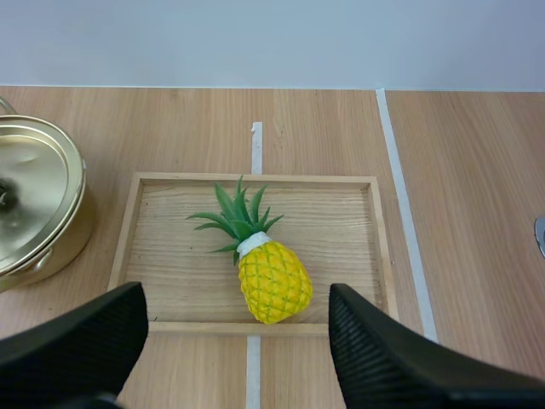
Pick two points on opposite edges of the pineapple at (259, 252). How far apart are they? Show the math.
Physical size ≈ 13.2 cm
Edge pixels: (215, 185), (299, 311)
Size in pixels = √((299 - 215)² + (311 - 185)²) = 151 px
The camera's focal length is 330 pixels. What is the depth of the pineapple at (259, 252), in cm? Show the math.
Depth = focal length · physical size / size in pixels = 330 · 13.2 / 151 = 28.8 cm
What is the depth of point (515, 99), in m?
0.45
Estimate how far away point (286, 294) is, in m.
0.26
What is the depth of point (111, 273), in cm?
30.5
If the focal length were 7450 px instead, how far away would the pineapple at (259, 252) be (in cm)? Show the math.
Depth = focal length · physical size / size in pixels = 7450 · 13.2 / 151 = 651.3 cm
